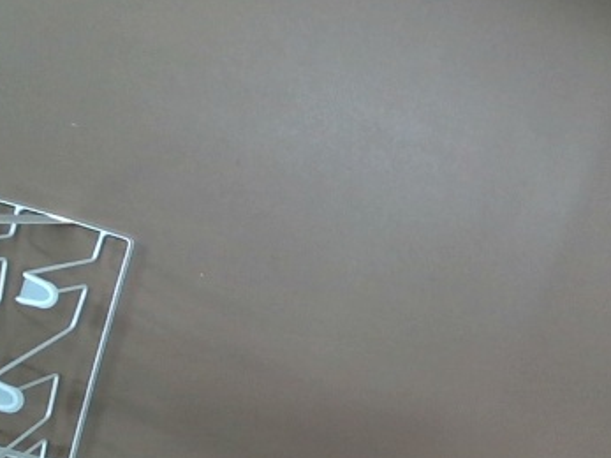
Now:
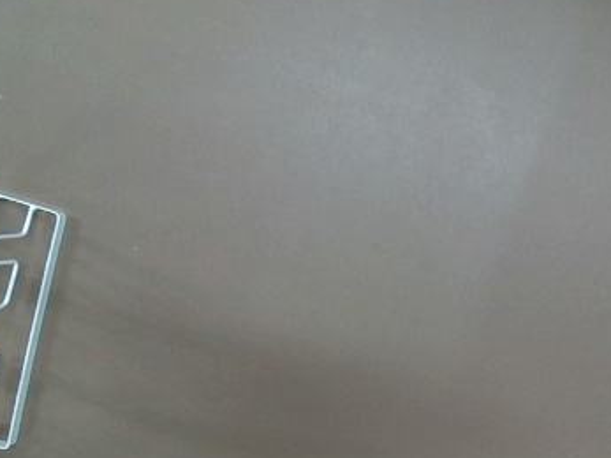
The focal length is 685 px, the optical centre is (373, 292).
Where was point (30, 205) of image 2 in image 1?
[101, 231]
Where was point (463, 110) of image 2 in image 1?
[516, 152]
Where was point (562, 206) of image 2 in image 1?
[602, 243]
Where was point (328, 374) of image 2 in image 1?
[383, 396]
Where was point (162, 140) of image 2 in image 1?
[233, 171]
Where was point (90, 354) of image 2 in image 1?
[153, 377]
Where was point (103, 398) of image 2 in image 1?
[163, 420]
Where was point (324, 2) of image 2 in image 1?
[391, 48]
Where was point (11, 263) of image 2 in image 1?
[81, 288]
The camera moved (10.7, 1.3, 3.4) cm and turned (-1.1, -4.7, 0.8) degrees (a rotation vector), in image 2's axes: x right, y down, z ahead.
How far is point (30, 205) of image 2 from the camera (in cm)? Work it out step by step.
In image 1: (101, 231)
Lens distortion: small
Without the rotation = (101, 231) rotated by (1.1, 4.7, -0.8) degrees = (163, 223)
Parallax in x = 163 - 30 = 133 px
Pixels from centre = 163 - 373 = -210 px
Depth = (focal length · move right - pixels from centre · move ahead) / parallax = (685 · 10.7 - (-210) · 3.4) / 133 = (7329.5 - (-714)) / 133 = 8043.5 / 133 = 60.5 cm
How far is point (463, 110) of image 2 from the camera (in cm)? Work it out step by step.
In image 1: (516, 152)
Lens distortion: small
Without the rotation = (516, 152) rotated by (1.1, 4.7, -0.8) degrees = (574, 133)
Parallax in x = 574 - 463 = 111 px
Pixels from centre = 574 - 373 = 201 px
Depth = (focal length · move right - pixels from centre · move ahead) / parallax = (685 · 10.7 - 201 · 3.4) / 111 = (7329.5 - 683.4) / 111 = 6646.1 / 111 = 59.9 cm
